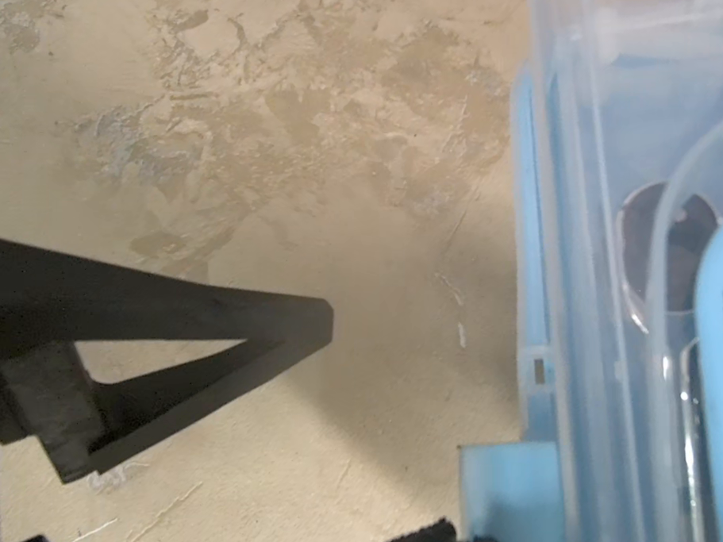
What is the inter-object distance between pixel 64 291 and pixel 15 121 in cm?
25.7

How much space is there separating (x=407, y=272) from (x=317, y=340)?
7.6 cm

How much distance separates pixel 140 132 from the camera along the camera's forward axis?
306mm

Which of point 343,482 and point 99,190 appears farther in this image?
point 99,190

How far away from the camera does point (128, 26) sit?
0.33 metres

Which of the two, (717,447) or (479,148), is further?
(479,148)

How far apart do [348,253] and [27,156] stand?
0.20 meters

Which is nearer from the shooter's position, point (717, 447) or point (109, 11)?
point (717, 447)

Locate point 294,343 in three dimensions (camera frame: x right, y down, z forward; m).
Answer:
(-0.017, 0.019, 0.160)

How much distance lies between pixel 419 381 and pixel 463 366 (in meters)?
0.02

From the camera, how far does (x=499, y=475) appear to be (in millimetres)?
98

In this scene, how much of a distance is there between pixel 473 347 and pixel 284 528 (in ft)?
0.32

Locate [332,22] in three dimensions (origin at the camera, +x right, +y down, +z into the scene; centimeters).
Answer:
(-1.2, -11.8, 28.3)

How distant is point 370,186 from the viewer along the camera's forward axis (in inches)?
9.78

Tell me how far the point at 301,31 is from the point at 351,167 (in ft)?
0.27

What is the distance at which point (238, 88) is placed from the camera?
0.29 meters

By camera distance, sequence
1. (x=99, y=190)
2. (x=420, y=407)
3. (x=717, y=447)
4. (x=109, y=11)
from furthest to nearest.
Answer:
1. (x=109, y=11)
2. (x=99, y=190)
3. (x=420, y=407)
4. (x=717, y=447)

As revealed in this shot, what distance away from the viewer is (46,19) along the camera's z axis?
0.36m

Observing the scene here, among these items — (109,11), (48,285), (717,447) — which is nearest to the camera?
(717,447)

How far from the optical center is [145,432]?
162mm

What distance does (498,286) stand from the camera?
0.21 metres

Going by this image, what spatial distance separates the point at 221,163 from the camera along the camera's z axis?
0.28m

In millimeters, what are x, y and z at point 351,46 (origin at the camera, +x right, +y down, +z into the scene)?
(-3, -104, 274)
